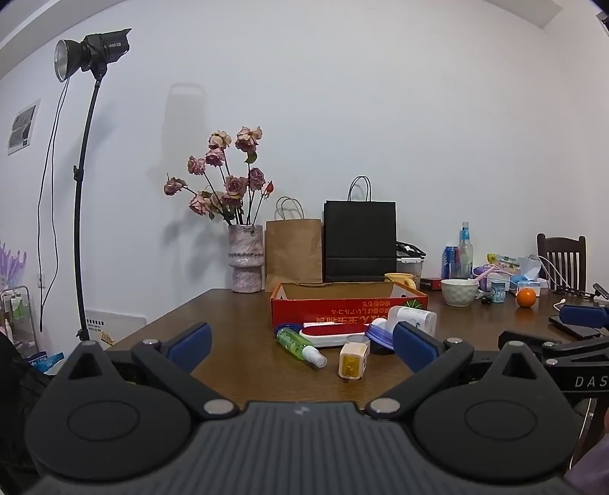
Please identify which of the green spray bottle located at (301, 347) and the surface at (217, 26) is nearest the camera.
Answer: The green spray bottle located at (301, 347)
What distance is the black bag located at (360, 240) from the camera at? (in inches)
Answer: 38.6 in
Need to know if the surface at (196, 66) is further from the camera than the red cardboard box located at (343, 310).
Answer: Yep
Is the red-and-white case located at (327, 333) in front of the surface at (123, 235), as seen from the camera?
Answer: Yep
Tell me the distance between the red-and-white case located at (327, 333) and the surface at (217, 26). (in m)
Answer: 1.489 m
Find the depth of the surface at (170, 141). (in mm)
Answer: 1081 mm
